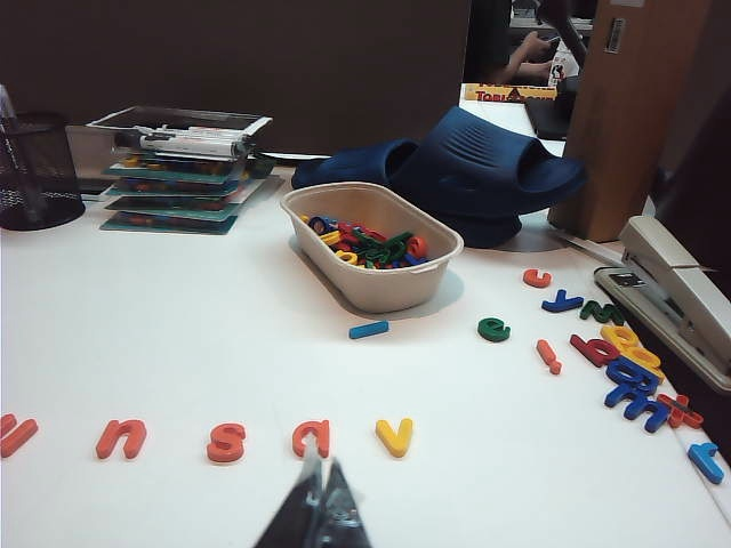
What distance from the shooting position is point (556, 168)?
0.506m

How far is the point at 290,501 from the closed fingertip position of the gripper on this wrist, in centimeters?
16.7

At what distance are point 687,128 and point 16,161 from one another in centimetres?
66.5

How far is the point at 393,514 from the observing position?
25.8 cm

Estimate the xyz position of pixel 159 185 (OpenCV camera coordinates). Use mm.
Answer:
(-226, -93, 555)

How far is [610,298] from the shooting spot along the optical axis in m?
0.450

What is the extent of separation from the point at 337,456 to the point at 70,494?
136mm

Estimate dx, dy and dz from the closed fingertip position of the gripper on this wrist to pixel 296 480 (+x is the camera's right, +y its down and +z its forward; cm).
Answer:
(-3.1, 7.2, 17.8)

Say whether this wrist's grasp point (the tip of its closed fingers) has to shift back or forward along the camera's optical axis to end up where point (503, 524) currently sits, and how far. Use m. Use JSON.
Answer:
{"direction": "forward", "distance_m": 0.160}

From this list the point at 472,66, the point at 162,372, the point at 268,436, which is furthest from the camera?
the point at 472,66

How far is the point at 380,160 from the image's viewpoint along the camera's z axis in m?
0.547

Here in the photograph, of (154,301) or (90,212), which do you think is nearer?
(154,301)

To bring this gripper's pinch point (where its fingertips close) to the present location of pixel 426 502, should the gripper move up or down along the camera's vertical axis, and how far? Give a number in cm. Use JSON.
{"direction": "down", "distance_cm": 8.0}

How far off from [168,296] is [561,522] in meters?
0.327

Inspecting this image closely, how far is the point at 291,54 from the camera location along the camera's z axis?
2.104 ft

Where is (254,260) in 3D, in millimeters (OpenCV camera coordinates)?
(-110, -11, 484)

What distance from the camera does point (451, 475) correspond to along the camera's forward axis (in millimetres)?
280

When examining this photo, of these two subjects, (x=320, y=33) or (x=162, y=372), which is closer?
(x=162, y=372)

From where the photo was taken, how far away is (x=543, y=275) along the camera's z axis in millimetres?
469

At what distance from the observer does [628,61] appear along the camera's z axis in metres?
0.462

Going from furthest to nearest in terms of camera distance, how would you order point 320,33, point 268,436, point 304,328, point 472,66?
point 472,66 → point 320,33 → point 304,328 → point 268,436

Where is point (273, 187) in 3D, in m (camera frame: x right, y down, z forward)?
(-0.124, -0.106, 0.653)

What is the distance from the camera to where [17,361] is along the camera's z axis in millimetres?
348

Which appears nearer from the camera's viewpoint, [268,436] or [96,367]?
[268,436]

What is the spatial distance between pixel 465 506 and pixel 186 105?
606 millimetres

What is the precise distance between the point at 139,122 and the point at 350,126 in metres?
0.254

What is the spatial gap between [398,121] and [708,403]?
0.481 m
